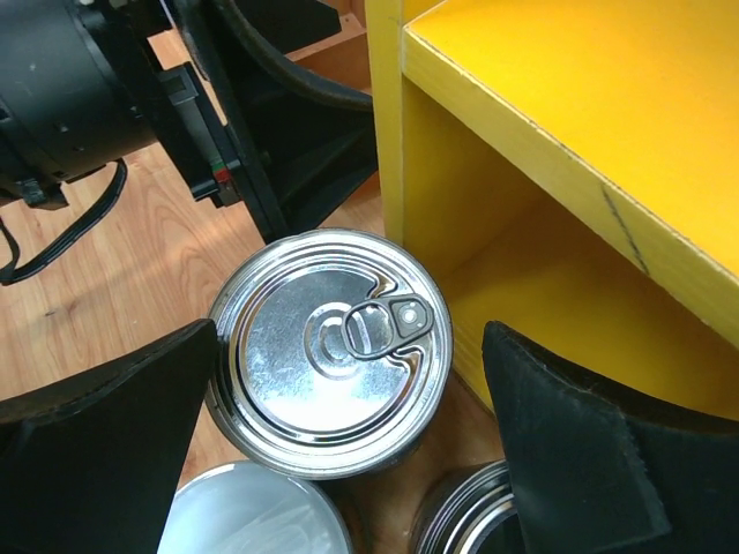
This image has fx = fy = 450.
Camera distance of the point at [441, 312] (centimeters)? 14.0 centimeters.
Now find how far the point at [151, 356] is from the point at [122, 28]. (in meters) 0.090 meters.
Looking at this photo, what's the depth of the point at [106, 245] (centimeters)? 30.4 centimeters.
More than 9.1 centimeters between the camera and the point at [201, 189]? Yes.
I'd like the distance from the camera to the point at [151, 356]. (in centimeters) 11.0 centimeters.
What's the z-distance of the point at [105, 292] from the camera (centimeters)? 29.0 centimeters.
